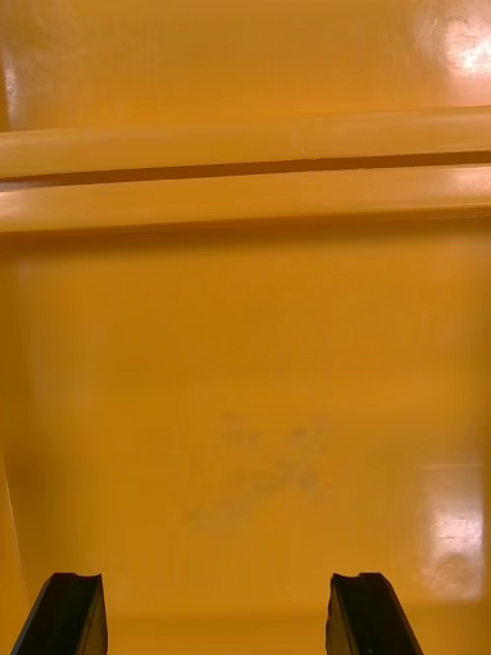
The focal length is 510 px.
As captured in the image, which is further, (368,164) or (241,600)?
(241,600)

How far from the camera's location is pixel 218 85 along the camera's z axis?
0.767 ft

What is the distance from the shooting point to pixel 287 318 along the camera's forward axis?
0.259 metres

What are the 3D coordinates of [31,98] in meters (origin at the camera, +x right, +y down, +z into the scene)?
(-0.099, -0.106, 0.230)

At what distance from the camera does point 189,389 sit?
26.4cm

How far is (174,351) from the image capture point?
260 millimetres

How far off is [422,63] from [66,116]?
0.542 ft

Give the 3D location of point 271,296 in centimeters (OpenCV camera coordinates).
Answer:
(1.3, -1.5, 25.6)

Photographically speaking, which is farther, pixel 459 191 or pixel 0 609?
pixel 0 609

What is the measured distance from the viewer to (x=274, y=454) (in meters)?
0.275

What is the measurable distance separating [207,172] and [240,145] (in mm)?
15

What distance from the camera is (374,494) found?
0.283m

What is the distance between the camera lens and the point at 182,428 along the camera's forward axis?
0.882 feet

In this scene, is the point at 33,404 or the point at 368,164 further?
the point at 33,404

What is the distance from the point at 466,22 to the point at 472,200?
103mm

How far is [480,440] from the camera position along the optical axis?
28.0cm

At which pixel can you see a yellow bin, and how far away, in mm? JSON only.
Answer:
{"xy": [244, 383], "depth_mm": 265}

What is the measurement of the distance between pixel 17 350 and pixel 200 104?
5.98 inches
